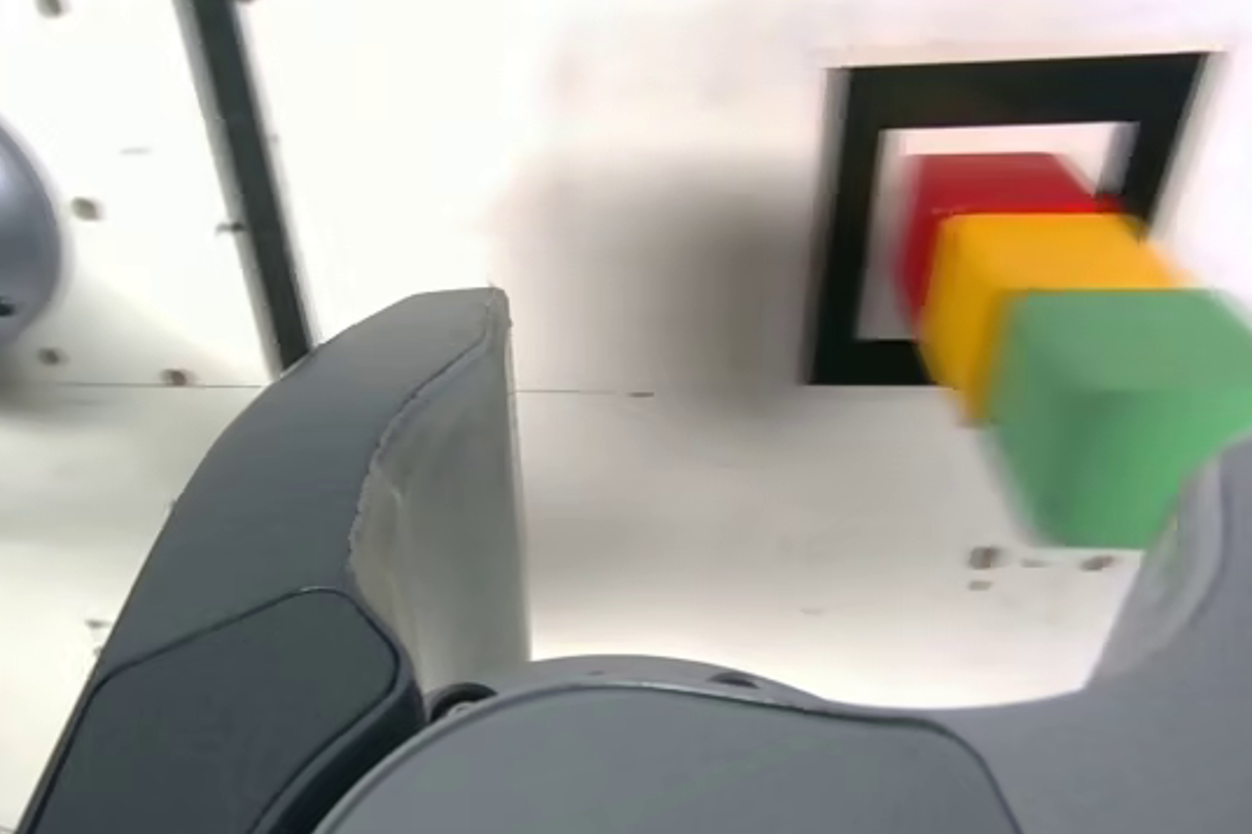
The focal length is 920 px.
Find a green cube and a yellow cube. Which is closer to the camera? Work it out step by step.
Green cube: pixel (1120, 386), depth ~ 15.6 cm
Yellow cube: pixel (996, 258), depth ~ 20.3 cm
Comparison: 15.6 < 20.3
Closer: green cube
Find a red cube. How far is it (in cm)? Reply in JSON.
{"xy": [949, 183], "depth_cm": 24.5}
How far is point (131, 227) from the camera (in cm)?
31.4
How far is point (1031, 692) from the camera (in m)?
0.377
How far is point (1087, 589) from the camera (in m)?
0.344
